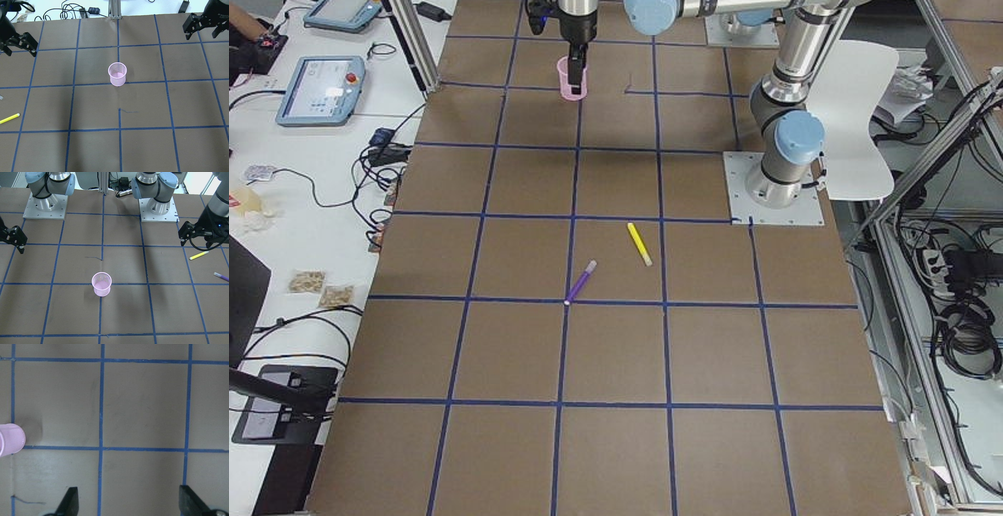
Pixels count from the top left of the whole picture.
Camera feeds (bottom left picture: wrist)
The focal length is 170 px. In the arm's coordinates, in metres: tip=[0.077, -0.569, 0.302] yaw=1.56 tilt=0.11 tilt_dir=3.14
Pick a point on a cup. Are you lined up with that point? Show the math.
Cup: pixel (10, 439)
Spot straight below the gripper: (120, 450)
Error right in the image ≈ -0.260 m
Error up in the image ≈ 0.042 m
Image right, in the arm's axes = (cos(yaw), sin(yaw)) = (cos(1.56), sin(1.56)) = (0.011, 1.000)
Image up, in the arm's axes = (-sin(yaw), cos(yaw)) = (-1.000, 0.011)
Move = error right × image right + error up × image up = -0.260 × (0.011, 1.000) + 0.042 × (-1.000, 0.011) = (-0.045, -0.260) m
New position = tip + move = (0.077, -0.569) + (-0.045, -0.260) = (0.032, -0.829) m
Distance to move = √((-0.045)² + (-0.260)²) = 0.264 m
Lined up (within 0.02 m)? 0.264 ≥ 0.02, so no
